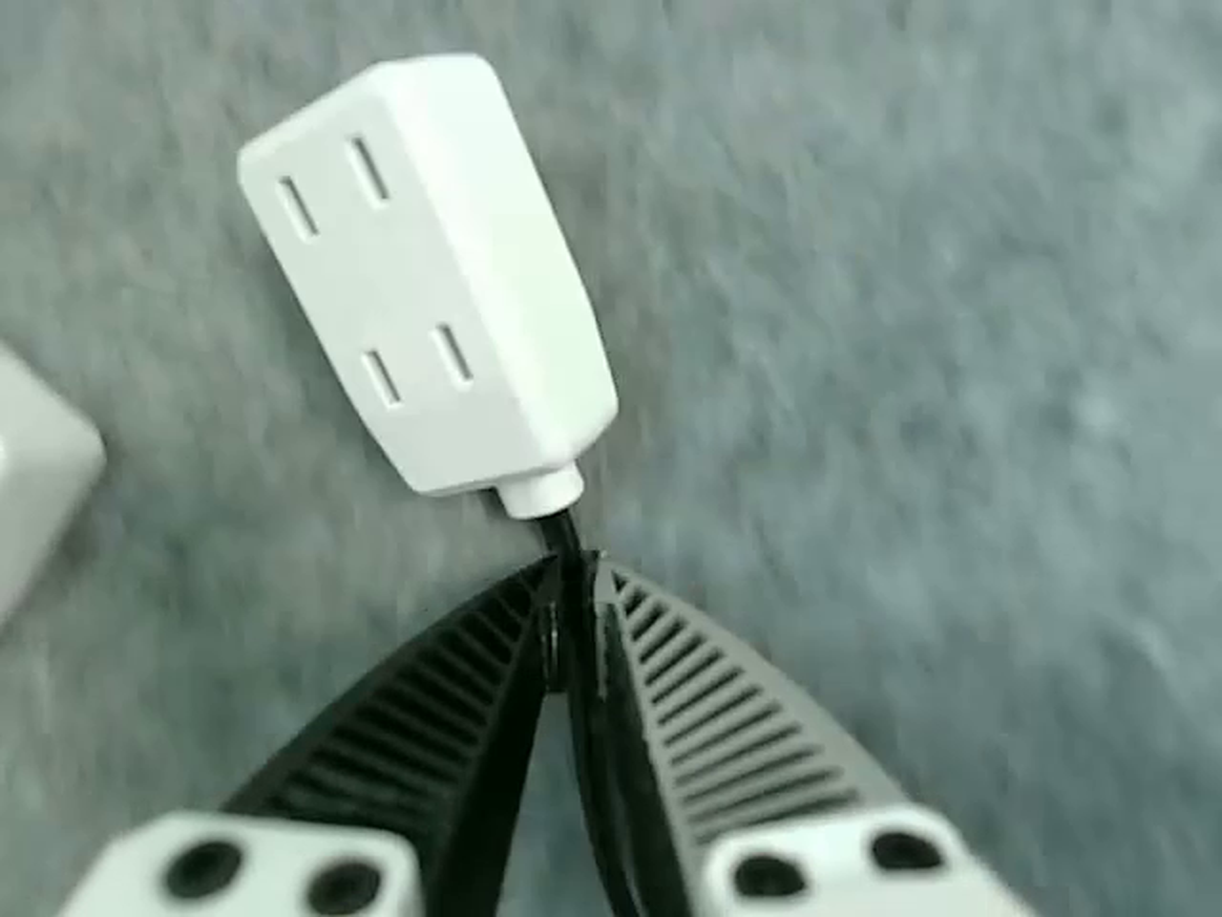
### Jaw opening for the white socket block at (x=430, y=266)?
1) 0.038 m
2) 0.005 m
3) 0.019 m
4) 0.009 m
1

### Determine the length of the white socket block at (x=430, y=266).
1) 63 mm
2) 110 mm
1

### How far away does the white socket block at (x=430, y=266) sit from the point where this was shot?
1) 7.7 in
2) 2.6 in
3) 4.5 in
3

